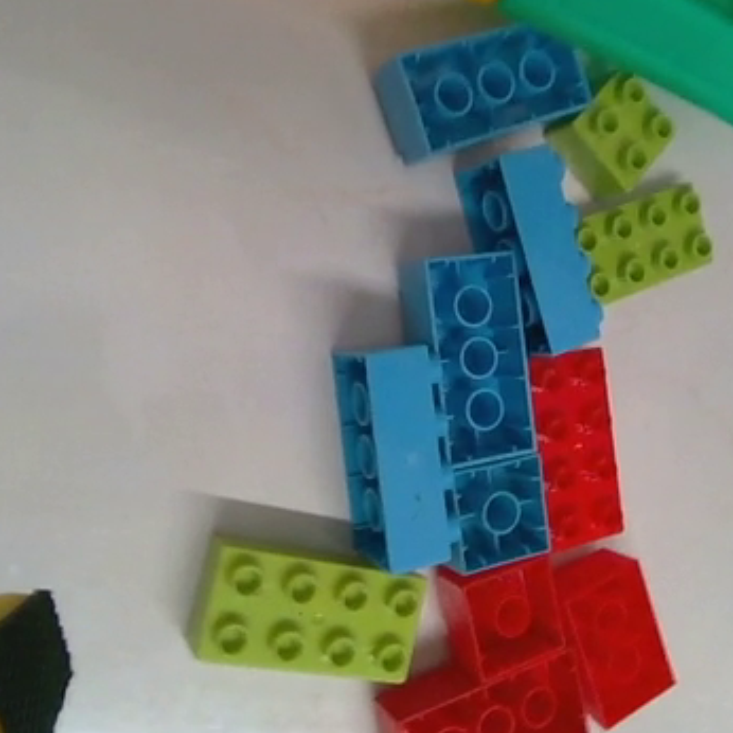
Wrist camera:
**If someone wants the gripper to touch the small green brick @ x=274, y=611, which way, left or right, should they move it in the camera's view?
(A) left
(B) right**
A

**Which edge of the red lego @ x=613, y=632, left or right as the camera sees it, should a person grab to hold it at the end nearest the gripper?
(A) right
(B) left**
B

**If the red lego @ x=613, y=632 drifted to the right in the image and the blue lego @ x=452, y=96 didn't move, would the two get closer horizontally?
(A) yes
(B) no**
B

**Does nudging the blue lego @ x=452, y=96 on its right side, as the camera sees it, move it closer or farther, relative to the small green brick @ x=274, y=611?
(A) closer
(B) farther**
A

